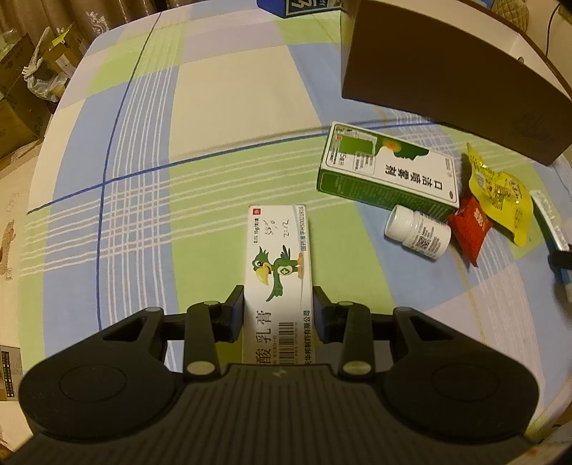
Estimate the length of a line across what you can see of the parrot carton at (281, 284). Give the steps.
Physical size ≈ 3.9 cm
Opposite edges: (244, 284), (311, 284)
Apparent size = 311 - 244 = 67 px
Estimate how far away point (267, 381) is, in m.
0.056
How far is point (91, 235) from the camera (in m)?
0.196
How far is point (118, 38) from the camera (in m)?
0.349
